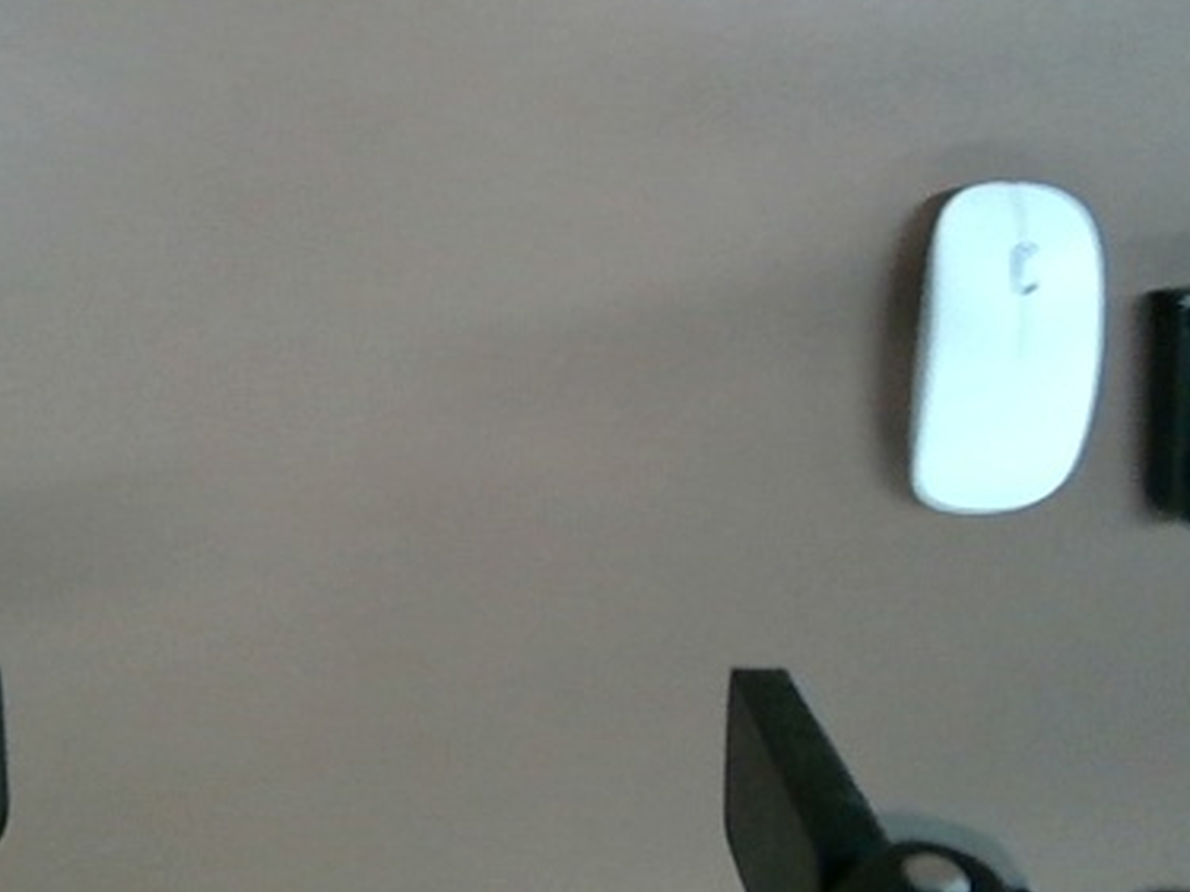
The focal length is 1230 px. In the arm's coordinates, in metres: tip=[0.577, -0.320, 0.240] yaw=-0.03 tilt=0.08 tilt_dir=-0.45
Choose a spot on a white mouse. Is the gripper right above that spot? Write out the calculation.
White mouse: pixel (1007, 385)
Going straight down, the gripper lands at: (357, 371)
Error right in the picture: about 0.211 m
Error up in the picture: about -0.008 m
Picture right, in the arm's axes = (cos(yaw), sin(yaw)) = (cos(-0.03), sin(-0.03)) = (1.000, -0.030)
Picture up, in the arm's axes = (-sin(yaw), cos(yaw)) = (0.030, 1.000)
Move = error right * picture right + error up * picture up = 0.211 * (1.000, -0.030) + (-0.008) * (0.030, 1.000) = (0.211, -0.014) m
Goal = tip + move = (0.577, -0.320) + (0.211, -0.014) = (0.788, -0.334) m
Length of the move = sqrt(0.211^2 + (-0.014)^2) = 0.211 m
Lined up (within 0.02 m)? 0.211 >= 0.02, so no
